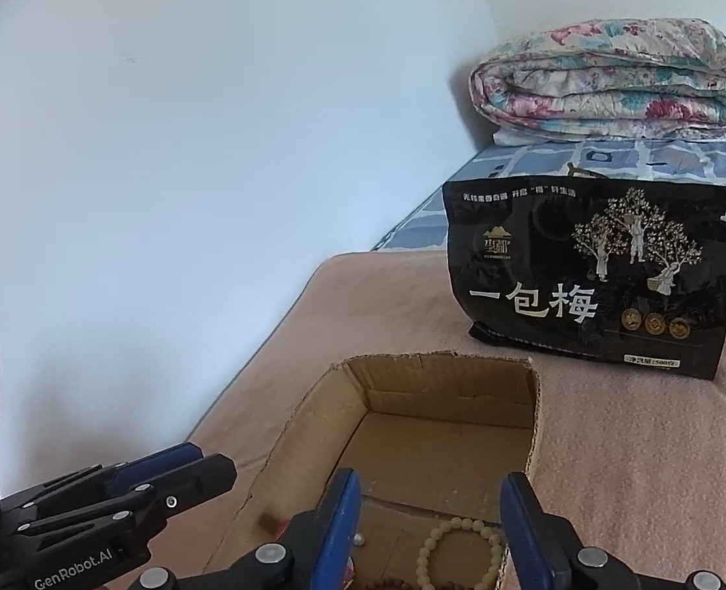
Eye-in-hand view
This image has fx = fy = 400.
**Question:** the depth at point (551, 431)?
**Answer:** approx. 25.2 cm

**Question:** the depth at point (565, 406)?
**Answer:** approx. 26.4 cm

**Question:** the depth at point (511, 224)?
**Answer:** approx. 30.1 cm

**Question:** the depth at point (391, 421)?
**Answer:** approx. 31.8 cm

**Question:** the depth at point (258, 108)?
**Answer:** approx. 53.3 cm

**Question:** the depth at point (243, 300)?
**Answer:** approx. 52.6 cm

